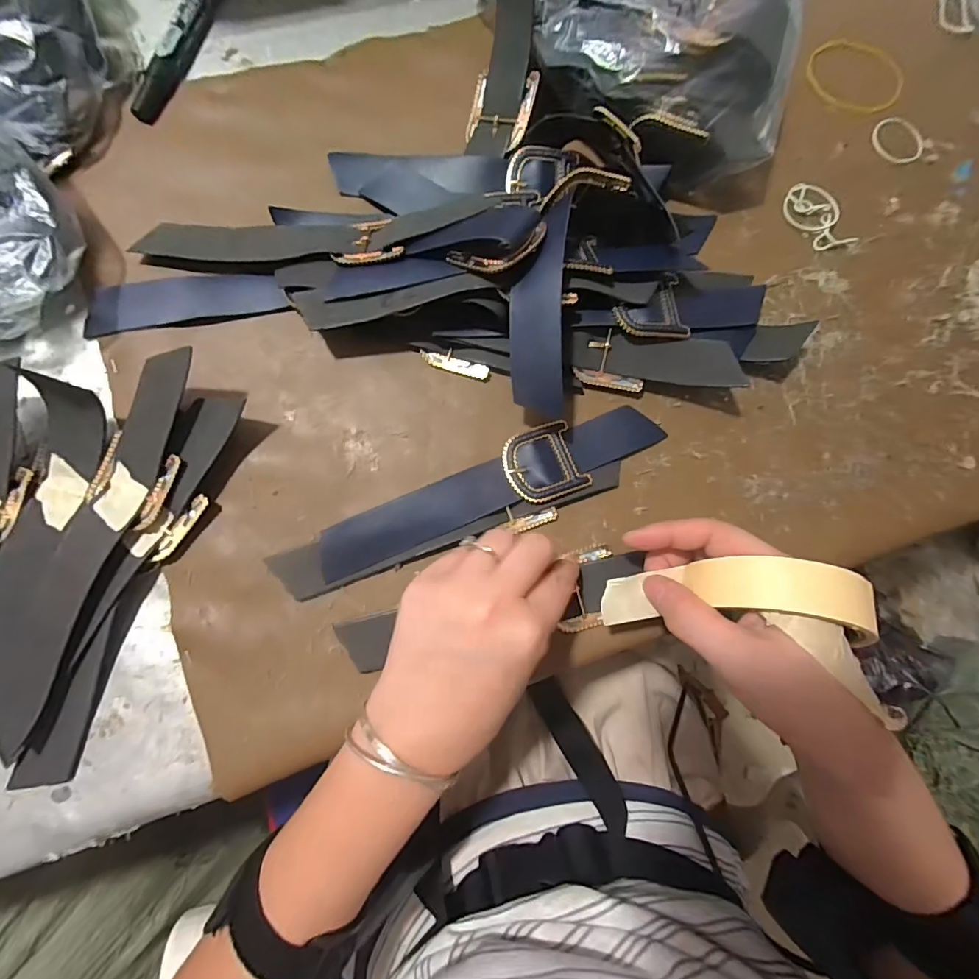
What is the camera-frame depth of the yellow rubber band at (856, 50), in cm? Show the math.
Edges: (805, 76), (903, 76)
True span parallel to the image plane: about 7.8 cm
Span in pixels = 903 - 805 = 98 px
Focal length: about 460 px
Depth = focal length * true span / span in pixels = 460 * 7.8 / 98 = 36.6 cm
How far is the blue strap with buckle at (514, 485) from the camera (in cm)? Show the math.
Edges: (319, 555), (654, 422)
True span parallel to the image plane: about 22.9 cm
Span in pixels = sqrt((654 - 319)^2 + (555 - 422)^2) = 360 px
Depth = focal length * true span / span in pixels = 460 * 22.9 / 360 = 29.3 cm
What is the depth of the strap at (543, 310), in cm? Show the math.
Edges: (552, 206), (546, 422)
True span parallel to the image plane: about 12.4 cm
Span in pixels = sqrt((552 - 546)^2 + (422 - 206)^2) = 216 px
Depth = focal length * true span / span in pixels = 460 * 12.4 / 216 = 26.4 cm
